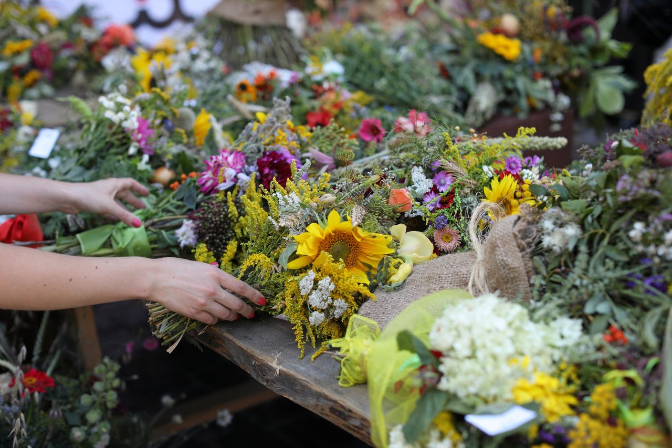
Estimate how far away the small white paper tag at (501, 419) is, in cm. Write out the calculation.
Endpoints: (471, 424), (536, 412)
Physical size ≈ 8.9 cm
Apparent size = sqrt((536 - 471)^2 + (424 - 412)^2) = 66 px
Focal length ≈ 530 px
Depth = focal length * physical size / apparent size = 530 * 8.9 / 66 = 71.5 cm
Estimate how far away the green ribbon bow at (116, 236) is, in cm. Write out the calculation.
Endpoints: (76, 238), (148, 239)
Physical size ≈ 20.7 cm
Apparent size = sqrt((148 - 76)^2 + (239 - 238)^2) = 72 px
Depth = focal length * physical size / apparent size = 530 * 20.7 / 72 = 152.4 cm
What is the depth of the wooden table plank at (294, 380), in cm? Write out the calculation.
Endpoints: (205, 331), (371, 443)
Physical size ≈ 40.2 cm
Apparent size = sqrt((371 - 205)^2 + (443 - 331)^2) = 200 px
Depth = focal length * physical size / apparent size = 530 * 40.2 / 200 = 106.5 cm
